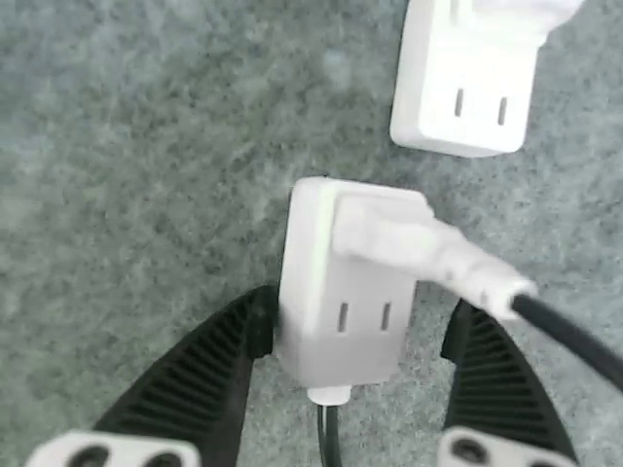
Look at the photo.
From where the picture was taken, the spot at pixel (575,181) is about 14.0 centimeters away.
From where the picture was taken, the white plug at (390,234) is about 9.9 centimeters away.
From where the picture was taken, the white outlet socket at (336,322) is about 11.4 centimeters away.
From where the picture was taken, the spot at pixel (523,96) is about 11.2 centimeters away.
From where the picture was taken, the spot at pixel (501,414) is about 8.3 centimeters away.
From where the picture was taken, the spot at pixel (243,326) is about 10.8 centimeters away.
